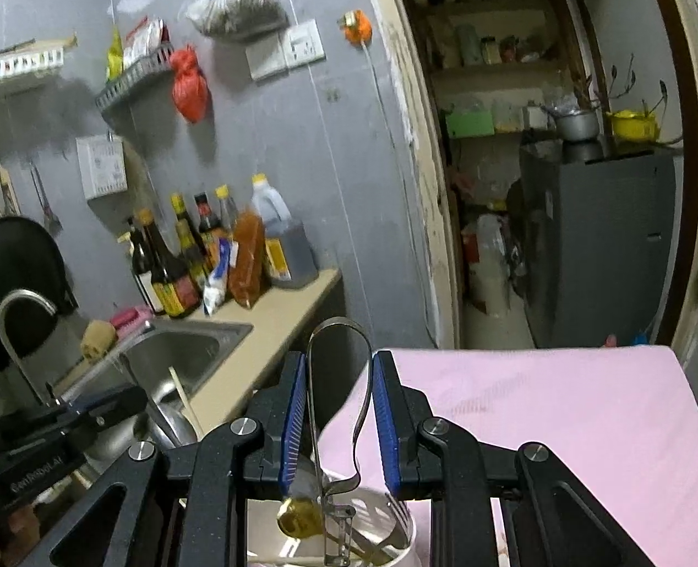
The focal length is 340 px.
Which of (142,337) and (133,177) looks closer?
(142,337)

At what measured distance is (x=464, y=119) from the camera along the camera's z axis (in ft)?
4.930

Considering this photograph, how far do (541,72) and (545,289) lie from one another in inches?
48.49

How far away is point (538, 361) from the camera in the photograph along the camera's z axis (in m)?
0.382

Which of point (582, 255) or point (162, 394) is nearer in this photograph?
point (162, 394)

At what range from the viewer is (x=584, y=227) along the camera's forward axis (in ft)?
2.798

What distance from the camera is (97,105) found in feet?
2.084

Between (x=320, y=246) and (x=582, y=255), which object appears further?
(x=582, y=255)

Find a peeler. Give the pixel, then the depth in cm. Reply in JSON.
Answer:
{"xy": [334, 383], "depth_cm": 97.9}

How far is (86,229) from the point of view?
65.8 cm

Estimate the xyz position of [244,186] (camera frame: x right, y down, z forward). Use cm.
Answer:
(-24.9, -23.0, 75.6)

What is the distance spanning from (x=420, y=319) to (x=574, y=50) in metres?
1.654

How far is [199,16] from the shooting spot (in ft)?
1.542

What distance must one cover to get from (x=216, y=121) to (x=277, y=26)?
0.892ft

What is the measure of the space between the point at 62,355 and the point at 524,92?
7.400 feet

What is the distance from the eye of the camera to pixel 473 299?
5.602 ft

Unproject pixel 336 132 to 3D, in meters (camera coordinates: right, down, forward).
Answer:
(-0.023, -0.302, 0.629)

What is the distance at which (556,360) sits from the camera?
37.4cm
